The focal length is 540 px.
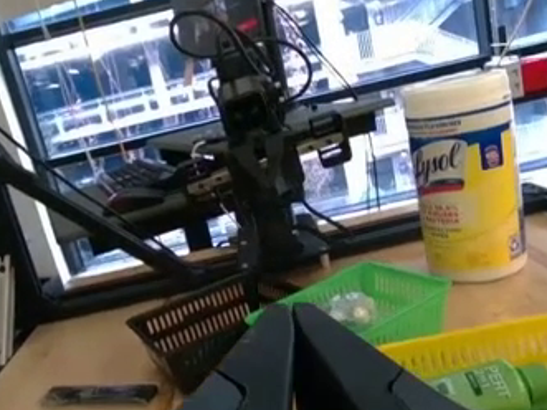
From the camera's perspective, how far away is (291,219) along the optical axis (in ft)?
2.428

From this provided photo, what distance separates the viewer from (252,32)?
3.791ft

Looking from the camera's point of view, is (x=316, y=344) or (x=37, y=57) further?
(x=37, y=57)

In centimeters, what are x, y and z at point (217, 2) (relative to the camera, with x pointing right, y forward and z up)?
(-13.1, 125.5, 46.5)

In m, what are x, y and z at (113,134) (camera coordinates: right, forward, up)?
(-1.034, 3.432, 0.449)

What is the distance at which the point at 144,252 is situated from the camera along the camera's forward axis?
0.731m

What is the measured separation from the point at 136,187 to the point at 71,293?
0.354 m

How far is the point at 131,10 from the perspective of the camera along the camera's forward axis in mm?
3307

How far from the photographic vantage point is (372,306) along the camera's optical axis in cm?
40.2

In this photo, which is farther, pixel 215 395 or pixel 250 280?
pixel 250 280

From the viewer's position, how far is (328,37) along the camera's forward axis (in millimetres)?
3538

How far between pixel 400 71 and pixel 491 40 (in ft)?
1.973

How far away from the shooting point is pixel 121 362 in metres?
0.562

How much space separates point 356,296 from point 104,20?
10.949ft

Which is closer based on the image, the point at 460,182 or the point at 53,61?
the point at 460,182

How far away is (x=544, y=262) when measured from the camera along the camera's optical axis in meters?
0.591

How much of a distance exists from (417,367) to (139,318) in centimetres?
28.9

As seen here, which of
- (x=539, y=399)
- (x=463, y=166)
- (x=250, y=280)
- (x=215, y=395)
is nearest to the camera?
(x=215, y=395)

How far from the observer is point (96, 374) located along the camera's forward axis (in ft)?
1.799

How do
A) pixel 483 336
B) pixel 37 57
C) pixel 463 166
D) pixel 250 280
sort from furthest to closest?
pixel 37 57
pixel 250 280
pixel 463 166
pixel 483 336

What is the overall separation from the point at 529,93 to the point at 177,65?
2.057 meters

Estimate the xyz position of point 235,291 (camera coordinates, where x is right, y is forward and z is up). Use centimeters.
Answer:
(-4.3, 60.1, -9.8)

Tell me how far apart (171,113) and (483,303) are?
310.4 centimetres
